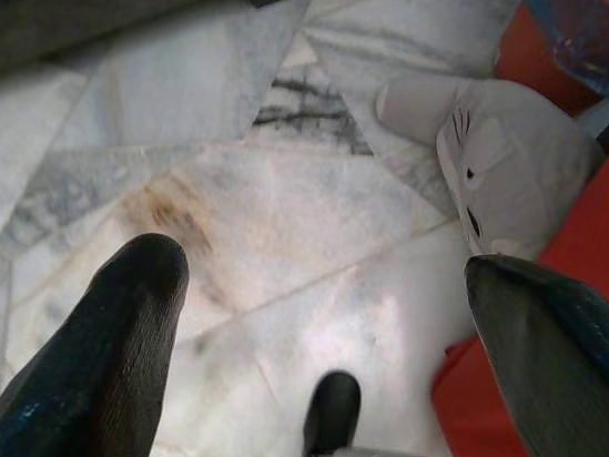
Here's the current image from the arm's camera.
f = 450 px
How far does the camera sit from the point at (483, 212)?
approximately 0.572 m

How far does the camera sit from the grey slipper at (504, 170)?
approximately 0.539 m

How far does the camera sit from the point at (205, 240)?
approximately 0.691 m

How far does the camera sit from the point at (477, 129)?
approximately 0.577 m

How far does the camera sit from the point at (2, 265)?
approximately 0.673 m

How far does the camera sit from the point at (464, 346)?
approximately 0.622 m

